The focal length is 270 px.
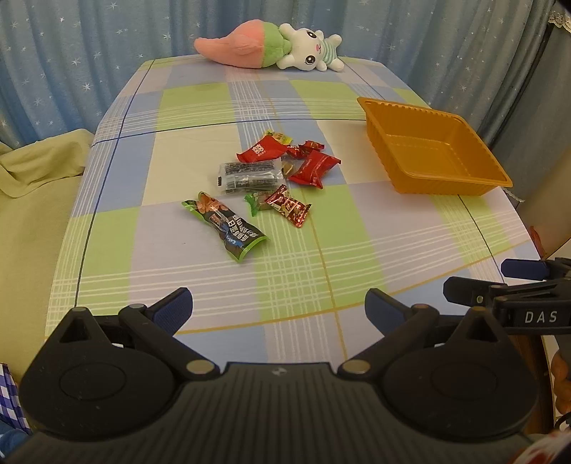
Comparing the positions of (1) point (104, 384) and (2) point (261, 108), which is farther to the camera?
(2) point (261, 108)

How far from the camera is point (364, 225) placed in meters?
0.34

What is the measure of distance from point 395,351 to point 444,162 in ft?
1.70

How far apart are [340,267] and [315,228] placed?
0.200ft

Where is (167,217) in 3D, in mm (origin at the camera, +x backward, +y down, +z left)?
(-323, -11, 143)

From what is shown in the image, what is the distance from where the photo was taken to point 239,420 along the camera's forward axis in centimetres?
4.3

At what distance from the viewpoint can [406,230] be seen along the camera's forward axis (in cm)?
34.5

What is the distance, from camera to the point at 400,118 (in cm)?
45.6

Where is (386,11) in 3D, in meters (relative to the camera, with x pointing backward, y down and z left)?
(-0.633, -0.734, -0.367)

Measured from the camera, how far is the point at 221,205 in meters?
0.31

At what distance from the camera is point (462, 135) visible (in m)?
0.46

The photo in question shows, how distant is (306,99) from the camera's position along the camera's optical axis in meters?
0.53

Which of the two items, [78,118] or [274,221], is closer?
[274,221]

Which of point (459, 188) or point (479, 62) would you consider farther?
point (479, 62)

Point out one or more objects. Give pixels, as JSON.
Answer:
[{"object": "pale green fabric-covered seat", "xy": [32, 199]}]

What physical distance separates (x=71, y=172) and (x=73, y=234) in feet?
2.42

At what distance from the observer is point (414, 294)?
0.948ft

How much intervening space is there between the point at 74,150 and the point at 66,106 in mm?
227
